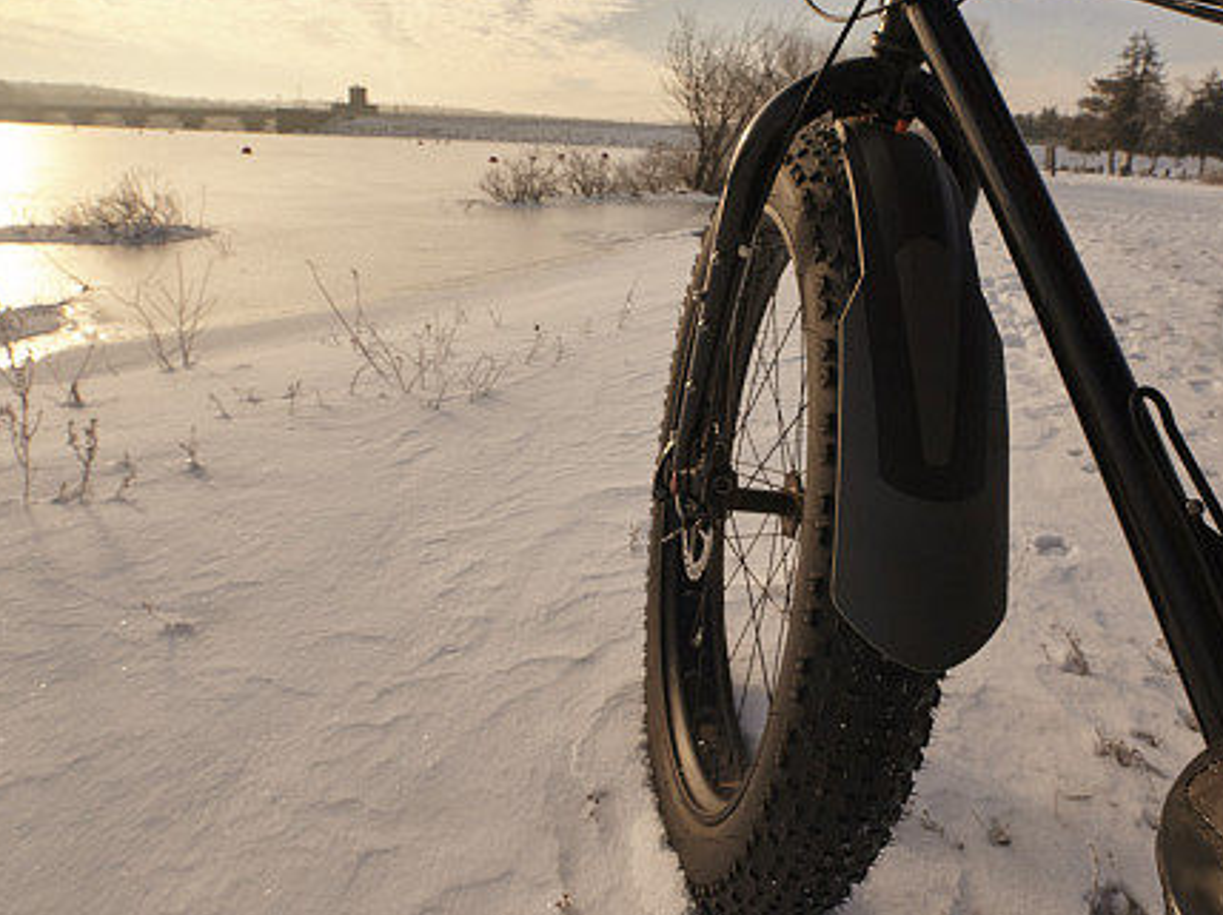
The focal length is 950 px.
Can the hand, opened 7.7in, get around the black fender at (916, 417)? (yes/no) Yes
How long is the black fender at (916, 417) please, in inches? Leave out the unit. 15.8
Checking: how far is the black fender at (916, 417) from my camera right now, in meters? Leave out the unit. 0.706
